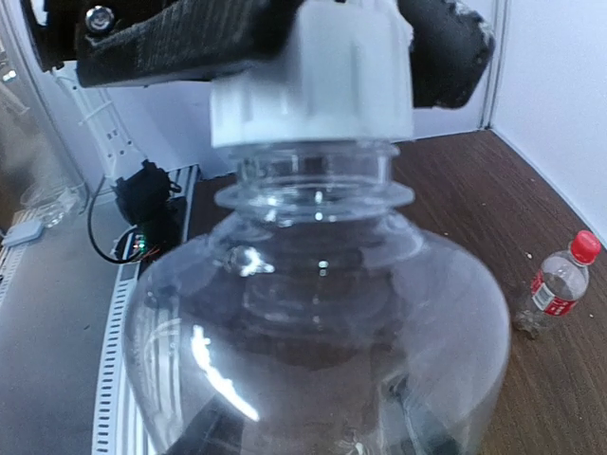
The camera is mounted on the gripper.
1. Relative to my gripper, is the small bottle near x=560, y=284 on the left or the right?
1) right
2) left
1) right
2. Relative to the gripper, how far over to the left or right is the red cap near x=584, y=245?
1) right 26.3 centimetres
2) left 26.3 centimetres
1) right 26.3 centimetres
3. Is the fingertip distance to the label near x=553, y=305 shorter than 50 centimetres?
1) No
2) Yes
2) Yes
4. How deep is the small bottle near x=560, y=284 relative to the fingertips, in the gripper's pointing direction?
1) 7.9 centimetres
2) 29.4 centimetres
3) 4.1 centimetres
4) 15.2 centimetres
4) 15.2 centimetres
